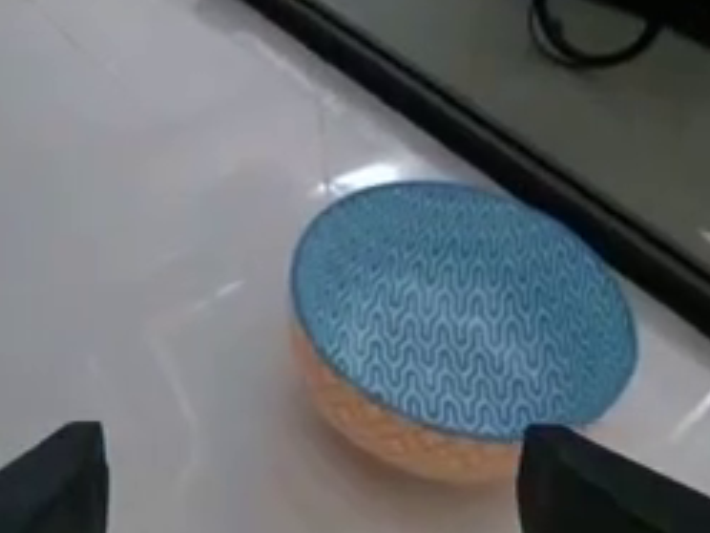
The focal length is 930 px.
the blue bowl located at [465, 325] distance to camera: 0.358 m.
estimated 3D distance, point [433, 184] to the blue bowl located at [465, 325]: 0.054 m.
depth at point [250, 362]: 0.361 m.
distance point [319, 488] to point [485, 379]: 0.071 m.
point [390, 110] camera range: 0.500 m.
